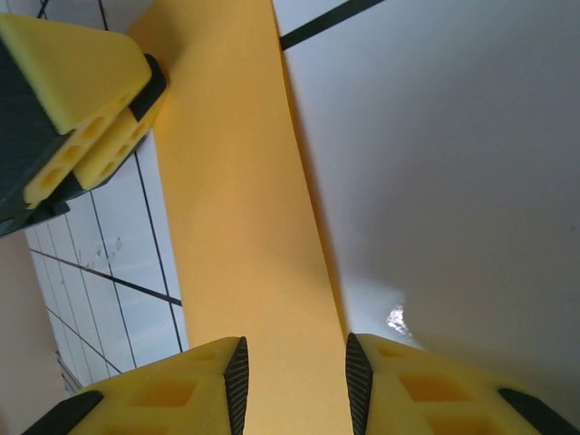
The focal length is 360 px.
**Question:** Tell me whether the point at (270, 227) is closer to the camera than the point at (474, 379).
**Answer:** No.

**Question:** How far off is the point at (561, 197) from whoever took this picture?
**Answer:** Roughly 66 millimetres.

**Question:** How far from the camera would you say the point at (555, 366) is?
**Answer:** Roughly 73 millimetres.

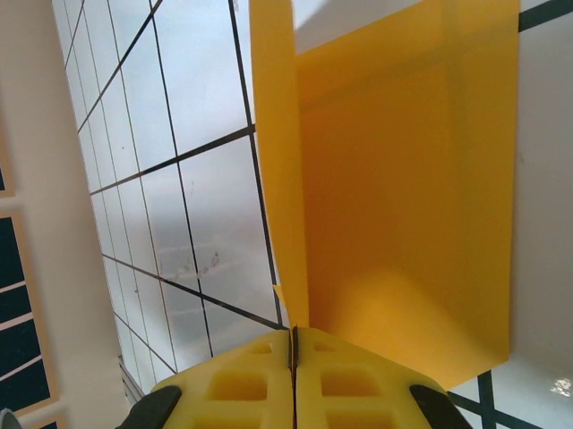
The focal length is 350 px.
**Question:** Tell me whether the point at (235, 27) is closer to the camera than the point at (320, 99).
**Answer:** No.

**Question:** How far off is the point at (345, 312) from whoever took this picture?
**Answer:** Roughly 133 millimetres.

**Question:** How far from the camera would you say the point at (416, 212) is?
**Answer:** Roughly 103 millimetres.

